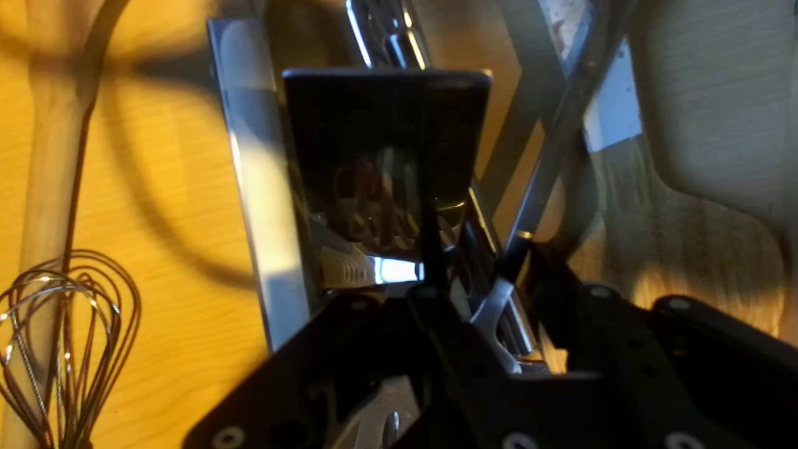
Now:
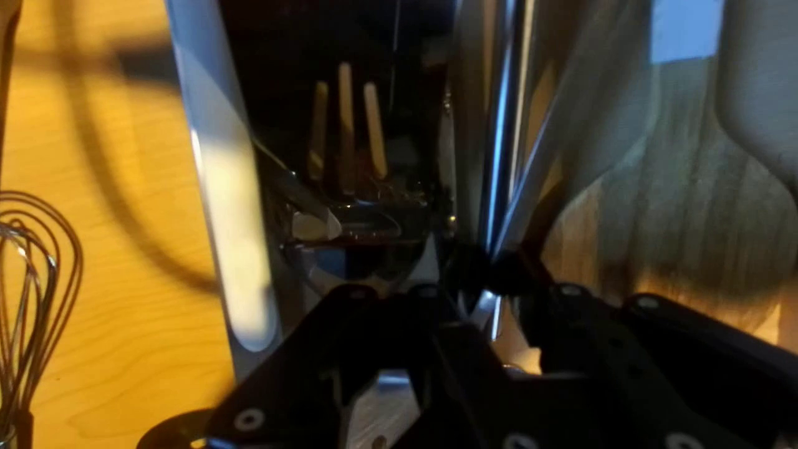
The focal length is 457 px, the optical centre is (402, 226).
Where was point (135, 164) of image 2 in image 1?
[188, 224]
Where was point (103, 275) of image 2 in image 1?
[158, 320]
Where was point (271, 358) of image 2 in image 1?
on the gripper
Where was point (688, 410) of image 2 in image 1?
on the gripper
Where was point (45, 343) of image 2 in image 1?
[106, 380]
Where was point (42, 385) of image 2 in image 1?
[101, 417]
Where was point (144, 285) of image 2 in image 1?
[193, 328]
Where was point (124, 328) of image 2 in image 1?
[175, 366]
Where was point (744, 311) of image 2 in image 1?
hidden
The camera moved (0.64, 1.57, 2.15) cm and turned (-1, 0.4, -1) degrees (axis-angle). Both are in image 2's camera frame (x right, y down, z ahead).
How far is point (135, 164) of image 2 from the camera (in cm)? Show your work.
Same point in image 1: (188, 224)
Lens distortion: small
Without the rotation = (188, 224) rotated by (1, -0.4, 1) degrees = (184, 212)
Parallax in x = 184 − 135 = 49 px
Pixels from centre = 184 − 402 = -218 px
Depth = (focal length × move right − pixels from centre × move ahead) / parallax = (457 × 0.64 − (-218) × 2.15) / 49 = (292.48 − (-468.7)) / 49 = 761.18 / 49 = 15.5 cm
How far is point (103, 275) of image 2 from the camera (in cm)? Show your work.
Same point in image 1: (158, 320)
Lens distortion: small
Without the rotation = (158, 320) rotated by (1, -0.4, 1) degrees = (153, 308)
Parallax in x = 153 − 103 = 50 px
Pixels from centre = 153 − 402 = -249 px
Depth = (focal length × move right − pixels from centre × move ahead) / parallax = (457 × 0.64 − (-249) × 2.15) / 50 = (292.48 − (-535.35)) / 50 = 827.83 / 50 = 16.6 cm
